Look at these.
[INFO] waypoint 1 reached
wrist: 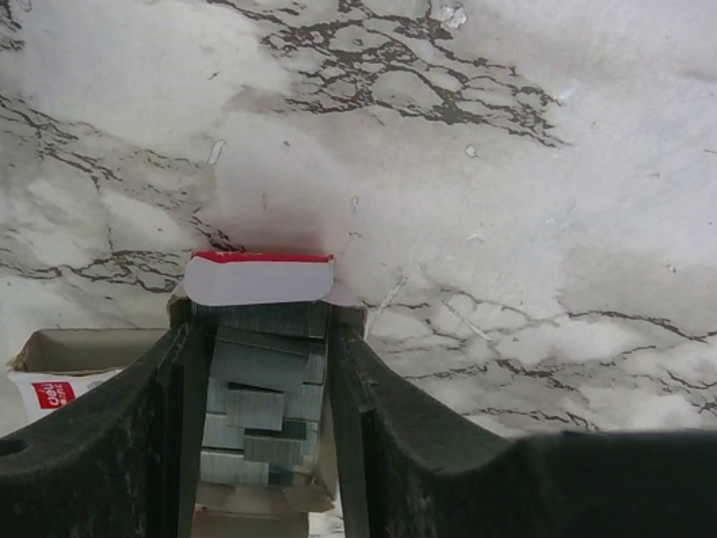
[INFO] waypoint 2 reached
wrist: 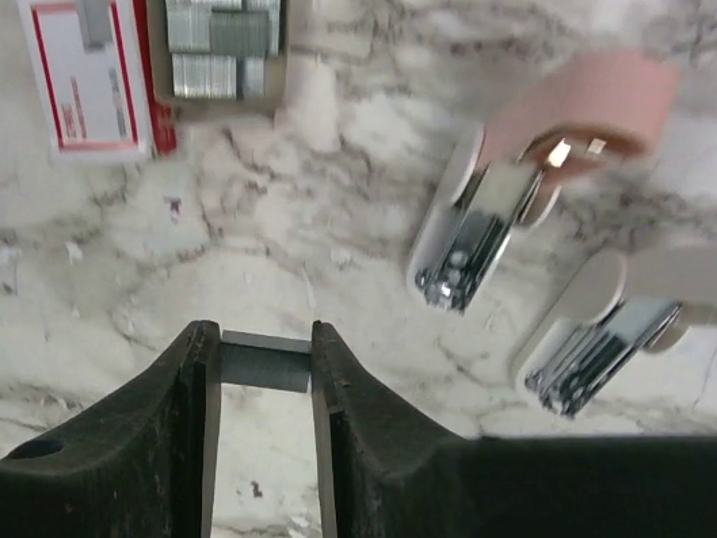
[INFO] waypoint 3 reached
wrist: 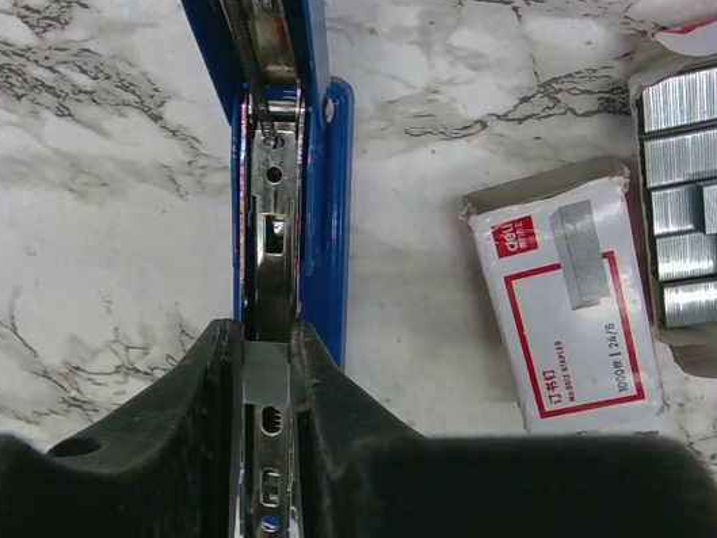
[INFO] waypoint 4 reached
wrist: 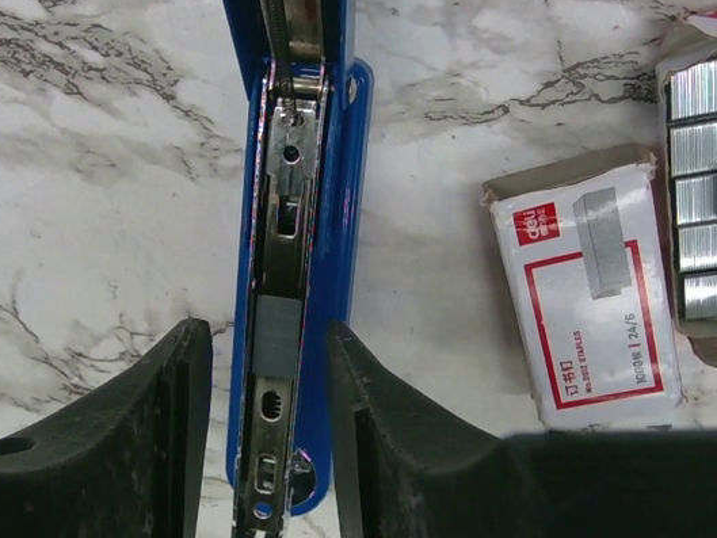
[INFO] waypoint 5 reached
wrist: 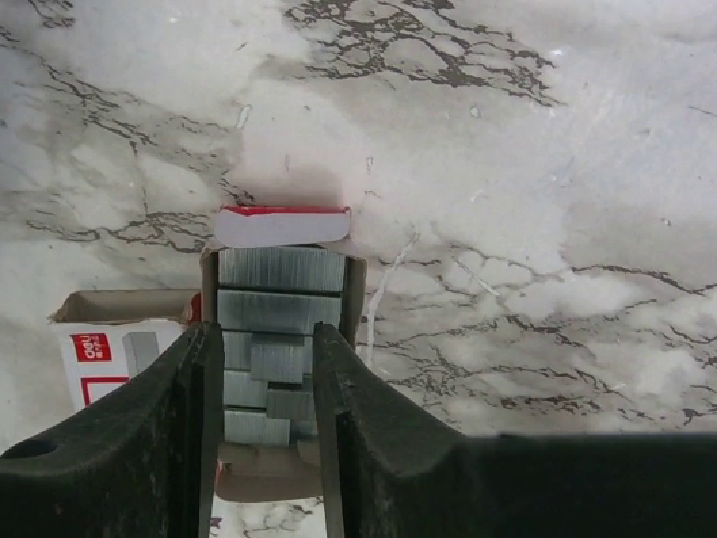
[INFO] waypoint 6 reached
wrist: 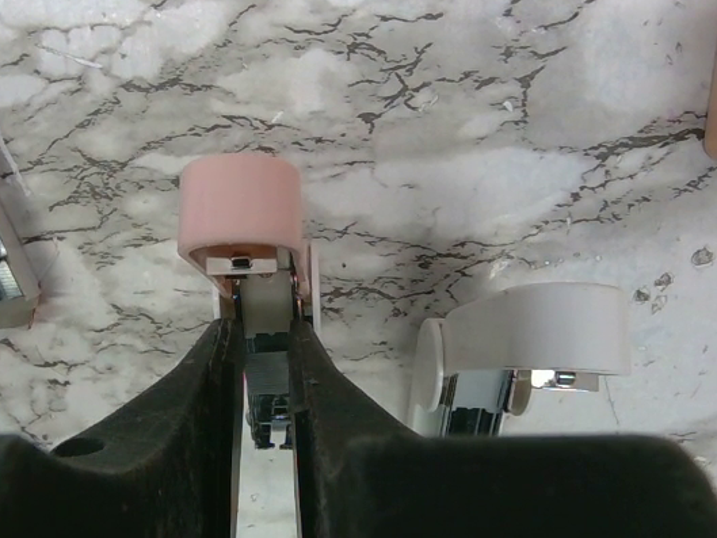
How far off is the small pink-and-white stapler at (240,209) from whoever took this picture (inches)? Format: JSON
{"result_in": 3.7}

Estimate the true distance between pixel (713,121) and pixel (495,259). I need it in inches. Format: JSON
{"result_in": 2.6}

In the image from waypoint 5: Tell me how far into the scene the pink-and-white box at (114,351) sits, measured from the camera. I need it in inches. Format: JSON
{"result_in": 6.1}

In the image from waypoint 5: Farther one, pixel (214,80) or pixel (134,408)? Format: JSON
{"result": "pixel (214,80)"}

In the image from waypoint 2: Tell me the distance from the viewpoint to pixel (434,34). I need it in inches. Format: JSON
{"result_in": 6.9}

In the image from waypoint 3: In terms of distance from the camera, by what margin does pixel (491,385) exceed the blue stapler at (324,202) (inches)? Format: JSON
{"result_in": 1.1}

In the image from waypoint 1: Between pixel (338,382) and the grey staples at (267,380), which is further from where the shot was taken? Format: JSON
{"result": "grey staples at (267,380)"}

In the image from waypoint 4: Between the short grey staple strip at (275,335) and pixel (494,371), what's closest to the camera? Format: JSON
{"result": "short grey staple strip at (275,335)"}

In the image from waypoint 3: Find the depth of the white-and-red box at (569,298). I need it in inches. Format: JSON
{"result_in": 6.3}

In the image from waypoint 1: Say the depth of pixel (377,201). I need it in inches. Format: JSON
{"result_in": 5.6}

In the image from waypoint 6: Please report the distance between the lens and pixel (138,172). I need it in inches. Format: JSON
{"result_in": 6.2}

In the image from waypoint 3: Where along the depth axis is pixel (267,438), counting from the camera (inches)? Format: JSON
{"result_in": 6.5}

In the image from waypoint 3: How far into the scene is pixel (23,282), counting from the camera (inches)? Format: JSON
{"result_in": 7.6}

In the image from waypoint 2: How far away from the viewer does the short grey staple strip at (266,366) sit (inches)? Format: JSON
{"result_in": 6.4}

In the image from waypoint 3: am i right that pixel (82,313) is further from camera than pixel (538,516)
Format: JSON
{"result": true}

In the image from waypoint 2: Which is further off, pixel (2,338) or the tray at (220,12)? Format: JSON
{"result": "pixel (2,338)"}

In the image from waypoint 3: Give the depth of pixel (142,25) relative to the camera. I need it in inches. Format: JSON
{"result_in": 6.3}

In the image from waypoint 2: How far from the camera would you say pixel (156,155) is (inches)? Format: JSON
{"result_in": 7.7}

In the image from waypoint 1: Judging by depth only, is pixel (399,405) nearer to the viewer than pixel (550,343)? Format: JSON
{"result": true}

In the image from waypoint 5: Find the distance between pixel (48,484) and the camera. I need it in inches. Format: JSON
{"result_in": 1.6}

